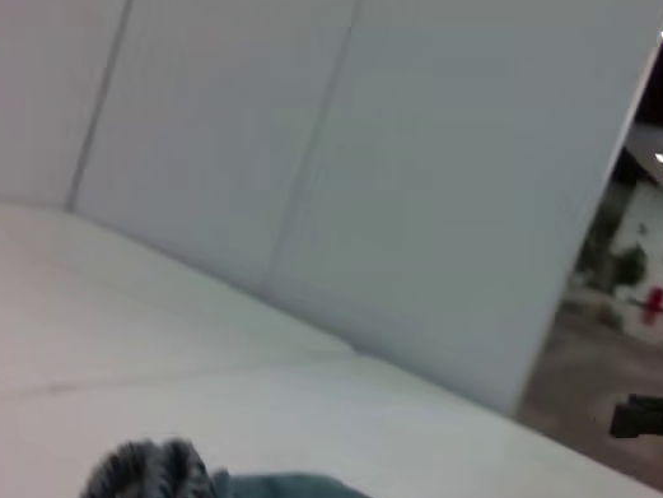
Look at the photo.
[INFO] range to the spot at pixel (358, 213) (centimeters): 100
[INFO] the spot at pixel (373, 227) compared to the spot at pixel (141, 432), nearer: spot at pixel (141, 432)
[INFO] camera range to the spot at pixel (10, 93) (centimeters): 106
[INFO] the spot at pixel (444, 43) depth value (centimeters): 95
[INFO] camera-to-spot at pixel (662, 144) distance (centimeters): 441
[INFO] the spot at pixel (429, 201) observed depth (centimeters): 95
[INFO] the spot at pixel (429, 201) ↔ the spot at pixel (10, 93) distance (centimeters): 58
